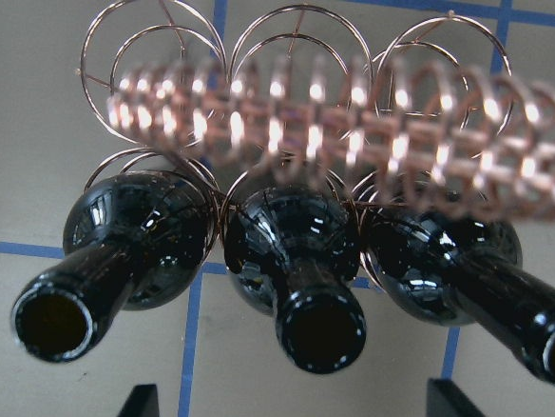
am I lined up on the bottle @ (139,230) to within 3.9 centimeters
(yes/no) No
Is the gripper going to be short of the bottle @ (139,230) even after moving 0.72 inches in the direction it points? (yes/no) Yes
